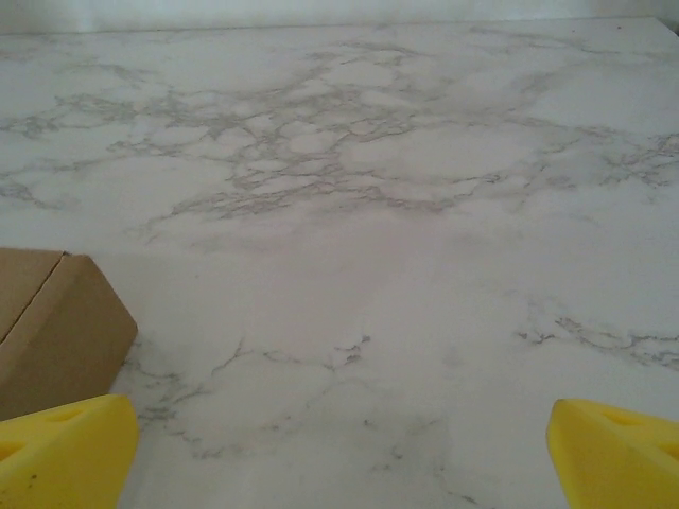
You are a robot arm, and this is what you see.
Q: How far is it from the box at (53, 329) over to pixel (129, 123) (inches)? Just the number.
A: 8.4
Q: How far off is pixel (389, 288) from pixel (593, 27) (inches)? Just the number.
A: 14.0
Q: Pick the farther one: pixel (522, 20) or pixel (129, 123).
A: pixel (522, 20)
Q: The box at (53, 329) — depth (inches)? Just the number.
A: 5.4
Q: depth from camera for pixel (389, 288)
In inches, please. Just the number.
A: 7.7
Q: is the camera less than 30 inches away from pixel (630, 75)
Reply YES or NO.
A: YES.
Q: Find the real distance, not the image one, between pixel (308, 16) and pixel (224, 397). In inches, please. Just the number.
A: 14.7
